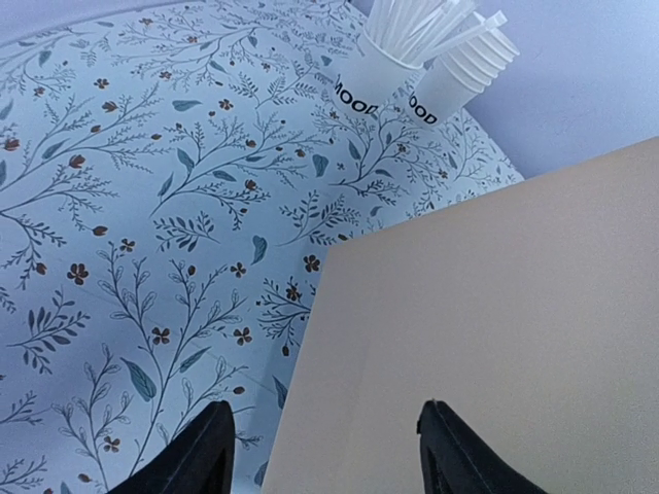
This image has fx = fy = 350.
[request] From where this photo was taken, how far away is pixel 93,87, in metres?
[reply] 0.285m
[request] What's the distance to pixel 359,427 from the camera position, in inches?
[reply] 6.9in
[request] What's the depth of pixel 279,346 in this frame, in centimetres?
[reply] 26.6cm
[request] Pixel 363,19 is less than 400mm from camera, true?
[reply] No
